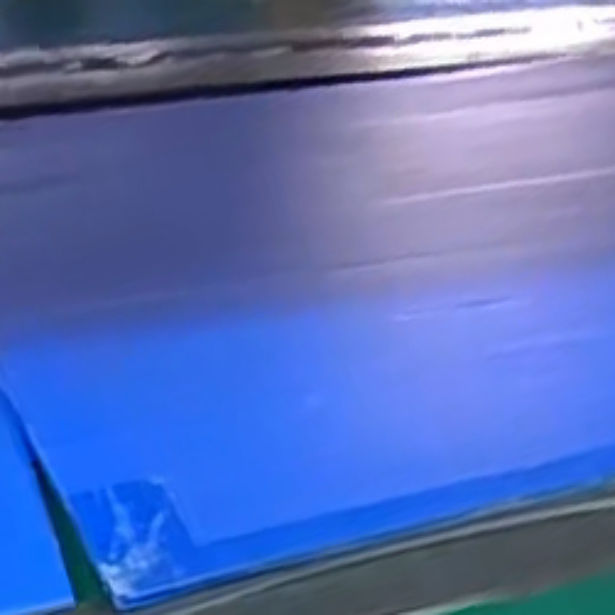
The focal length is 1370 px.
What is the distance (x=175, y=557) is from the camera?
0.470 m

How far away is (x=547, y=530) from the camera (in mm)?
493

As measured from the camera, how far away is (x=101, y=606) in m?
0.453

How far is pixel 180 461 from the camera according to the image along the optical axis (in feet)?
1.726

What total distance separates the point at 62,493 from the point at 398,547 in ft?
0.404

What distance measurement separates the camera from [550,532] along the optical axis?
492 millimetres

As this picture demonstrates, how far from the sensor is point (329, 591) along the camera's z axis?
464 mm

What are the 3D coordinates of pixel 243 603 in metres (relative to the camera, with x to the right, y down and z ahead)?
(-0.021, 0.100, 0.457)

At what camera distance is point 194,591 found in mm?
463

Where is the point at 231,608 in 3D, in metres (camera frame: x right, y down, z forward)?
(-0.025, 0.101, 0.455)

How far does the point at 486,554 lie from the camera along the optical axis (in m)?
0.477

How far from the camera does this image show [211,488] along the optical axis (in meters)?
0.511

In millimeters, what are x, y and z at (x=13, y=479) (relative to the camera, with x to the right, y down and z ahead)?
(-108, 64, 509)
